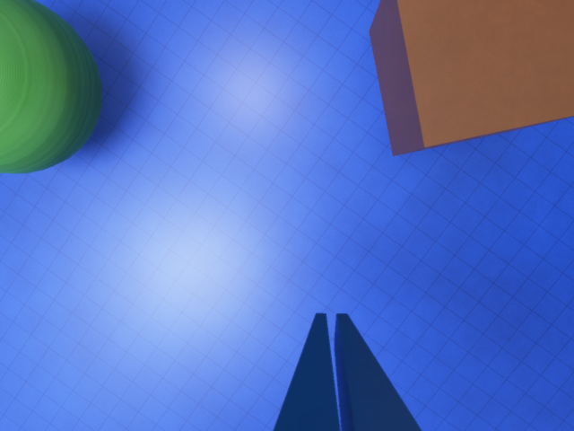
Give me the range from the camera to the block near (472, 67). Measure in cm.
Answer:
About 13.4 cm
From this vantage point, how far off is the ball near (43, 88)? Measure in cm.
Answer:
About 14.5 cm
How far is pixel (154, 289) from me, looking through this camera? Measure in cm.
Answer:
About 20.3 cm
